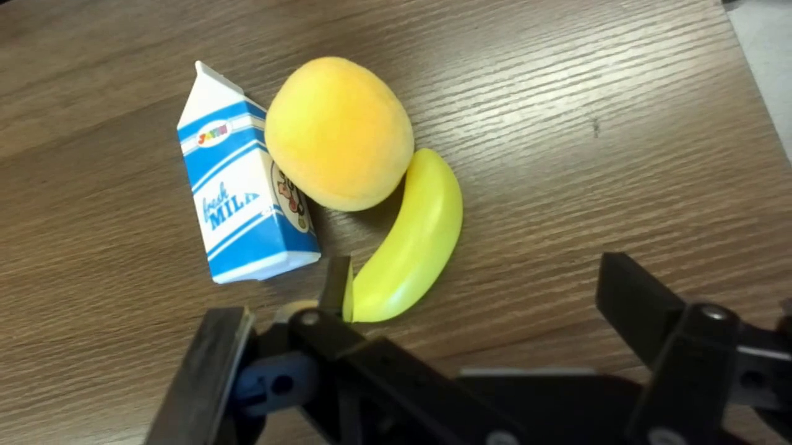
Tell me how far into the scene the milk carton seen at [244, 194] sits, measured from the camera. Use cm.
20.3 cm
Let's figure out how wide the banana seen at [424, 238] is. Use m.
0.030 m
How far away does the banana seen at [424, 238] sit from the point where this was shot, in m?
0.206 m
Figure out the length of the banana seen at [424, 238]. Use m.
0.081 m
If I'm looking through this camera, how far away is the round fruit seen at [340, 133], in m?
0.180 m
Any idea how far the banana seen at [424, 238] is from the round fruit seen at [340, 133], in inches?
2.4 in
